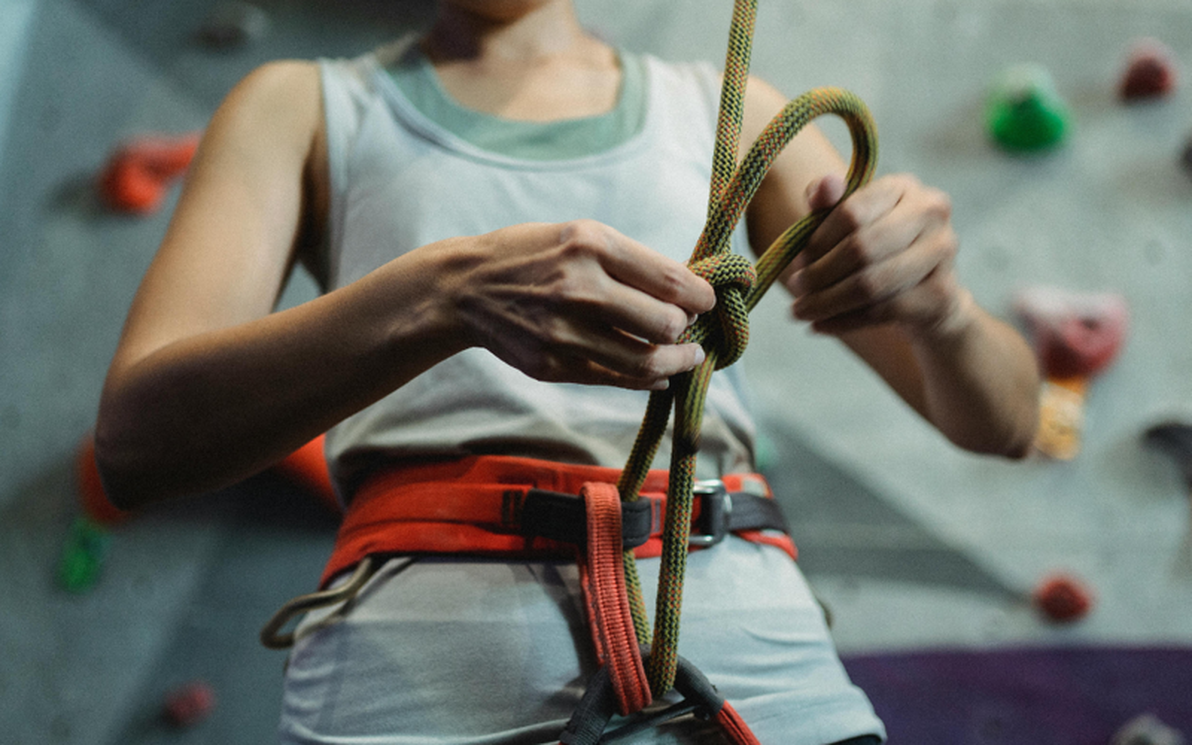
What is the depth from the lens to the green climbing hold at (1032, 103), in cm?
112.1
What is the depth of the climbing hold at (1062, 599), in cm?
102.9
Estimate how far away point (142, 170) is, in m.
1.092
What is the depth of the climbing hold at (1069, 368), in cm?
107.2
